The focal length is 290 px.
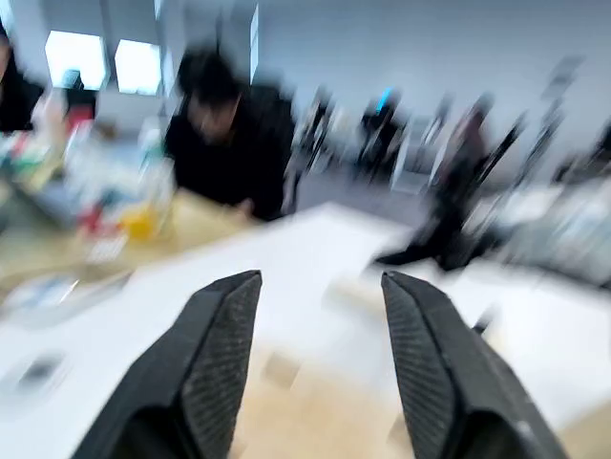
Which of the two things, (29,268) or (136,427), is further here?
(29,268)

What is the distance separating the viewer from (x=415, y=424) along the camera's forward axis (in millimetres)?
68

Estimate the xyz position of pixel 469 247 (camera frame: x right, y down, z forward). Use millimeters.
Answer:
(152, -6, 288)

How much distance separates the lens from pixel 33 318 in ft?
1.176

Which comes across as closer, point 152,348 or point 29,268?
point 152,348

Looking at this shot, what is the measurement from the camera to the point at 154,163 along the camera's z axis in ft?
2.004

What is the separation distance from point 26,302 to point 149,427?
19.63 inches

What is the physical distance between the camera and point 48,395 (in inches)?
10.67

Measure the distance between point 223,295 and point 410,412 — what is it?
0.180ft

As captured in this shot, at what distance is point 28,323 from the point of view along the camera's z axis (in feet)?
1.143

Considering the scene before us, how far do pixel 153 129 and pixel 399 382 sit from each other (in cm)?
69.4

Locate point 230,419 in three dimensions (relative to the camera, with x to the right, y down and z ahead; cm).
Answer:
(-2.1, 4.1, 7.2)

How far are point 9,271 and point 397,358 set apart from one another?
0.656 m

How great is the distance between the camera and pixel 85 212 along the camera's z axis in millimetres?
510

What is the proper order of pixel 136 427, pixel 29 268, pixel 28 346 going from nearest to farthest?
pixel 136 427 < pixel 28 346 < pixel 29 268

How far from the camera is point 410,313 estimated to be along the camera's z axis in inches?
2.90

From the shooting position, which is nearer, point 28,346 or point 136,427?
point 136,427

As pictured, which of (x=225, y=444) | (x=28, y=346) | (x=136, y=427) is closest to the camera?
(x=136, y=427)

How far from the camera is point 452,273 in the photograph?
0.989 ft

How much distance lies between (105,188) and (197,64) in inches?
23.51

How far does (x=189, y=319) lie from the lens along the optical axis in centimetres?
6.6

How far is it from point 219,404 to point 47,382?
1.106ft

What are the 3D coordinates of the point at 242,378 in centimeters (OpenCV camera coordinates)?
(-2.1, 3.6, 8.2)
